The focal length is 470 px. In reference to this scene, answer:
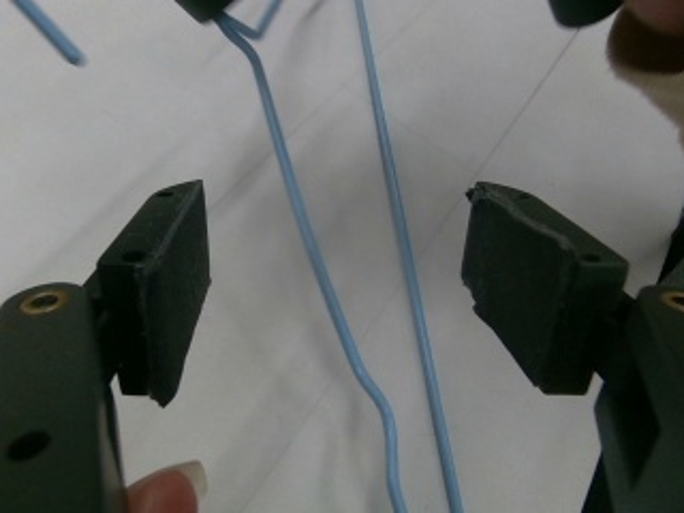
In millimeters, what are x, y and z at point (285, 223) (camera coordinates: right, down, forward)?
(-28, -16, 222)

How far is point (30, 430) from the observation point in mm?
50

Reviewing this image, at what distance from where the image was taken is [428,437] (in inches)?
7.52

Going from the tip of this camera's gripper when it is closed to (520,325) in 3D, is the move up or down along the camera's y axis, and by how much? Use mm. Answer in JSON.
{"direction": "down", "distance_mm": 19}

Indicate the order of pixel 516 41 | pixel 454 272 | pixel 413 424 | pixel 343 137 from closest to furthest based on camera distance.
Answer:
pixel 413 424
pixel 454 272
pixel 343 137
pixel 516 41

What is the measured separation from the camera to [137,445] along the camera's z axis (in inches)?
6.48

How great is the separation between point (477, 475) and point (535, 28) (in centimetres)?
30.0

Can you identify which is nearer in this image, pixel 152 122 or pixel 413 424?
pixel 413 424

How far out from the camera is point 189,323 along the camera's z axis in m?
0.097

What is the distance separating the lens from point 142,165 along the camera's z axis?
0.716 ft

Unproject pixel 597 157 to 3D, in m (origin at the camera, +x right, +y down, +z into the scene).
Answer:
(0.152, -0.059, 0.288)

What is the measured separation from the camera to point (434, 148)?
0.867ft

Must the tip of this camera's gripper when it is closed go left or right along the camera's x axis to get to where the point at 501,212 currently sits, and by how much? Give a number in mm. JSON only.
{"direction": "right", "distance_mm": 38}

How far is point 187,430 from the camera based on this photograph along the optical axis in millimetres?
171

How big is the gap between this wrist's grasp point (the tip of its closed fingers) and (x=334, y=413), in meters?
0.104

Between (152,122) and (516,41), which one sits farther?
(516,41)

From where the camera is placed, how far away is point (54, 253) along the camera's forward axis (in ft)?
0.622

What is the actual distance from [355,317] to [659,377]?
0.484 feet

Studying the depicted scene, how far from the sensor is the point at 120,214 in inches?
8.04

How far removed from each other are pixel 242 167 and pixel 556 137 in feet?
0.623

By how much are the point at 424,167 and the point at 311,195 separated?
67 mm

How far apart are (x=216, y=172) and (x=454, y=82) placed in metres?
0.161

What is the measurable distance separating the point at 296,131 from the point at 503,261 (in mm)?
172

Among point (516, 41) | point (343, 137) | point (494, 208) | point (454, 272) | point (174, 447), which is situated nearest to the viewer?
point (494, 208)

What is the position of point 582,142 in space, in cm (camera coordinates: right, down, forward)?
(14.5, -6.9, 29.1)

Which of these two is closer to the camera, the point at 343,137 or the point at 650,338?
the point at 650,338

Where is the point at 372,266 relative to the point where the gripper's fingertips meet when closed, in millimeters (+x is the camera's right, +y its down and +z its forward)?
(18, 9, 114)
